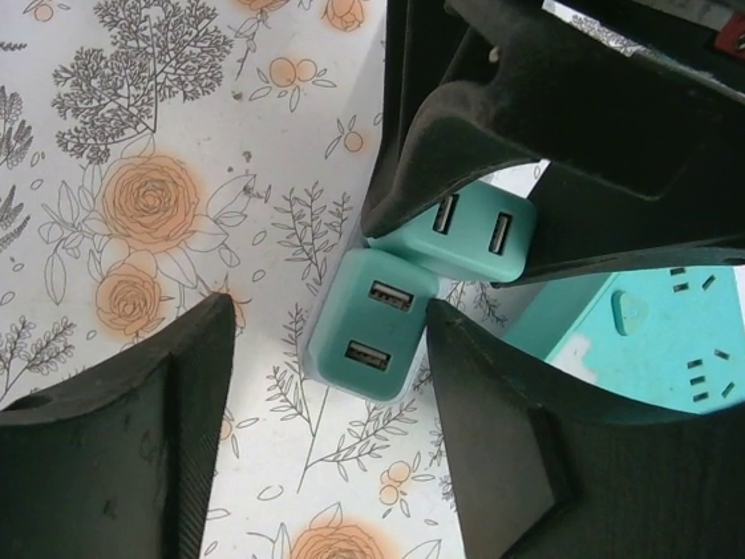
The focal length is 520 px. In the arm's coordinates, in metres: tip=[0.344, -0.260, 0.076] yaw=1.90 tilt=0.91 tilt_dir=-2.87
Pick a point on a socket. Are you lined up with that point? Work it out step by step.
Socket: pixel (656, 336)
Spot straight below the gripper: (327, 306)
Gap right in the image ~ 0.124 m
Gap up in the image ~ -0.015 m
Image right, in the arm's axes = (cos(yaw), sin(yaw)) = (cos(1.90), sin(1.90)) = (-0.323, 0.946)
Image up, in the arm's axes = (-sin(yaw), cos(yaw)) = (-0.946, -0.323)
Move = gap right * image right + gap up * image up = 0.124 * (-0.323, 0.946) + (-0.015) * (-0.946, -0.323) = (-0.026, 0.122) m
Target = tip + move = (0.344, -0.260) + (-0.026, 0.122) = (0.318, -0.138) m
Distance to move = sqrt((-0.026)**2 + 0.122**2) = 0.125 m
Lined up (within 0.02 m)? 0.125 >= 0.02, so no
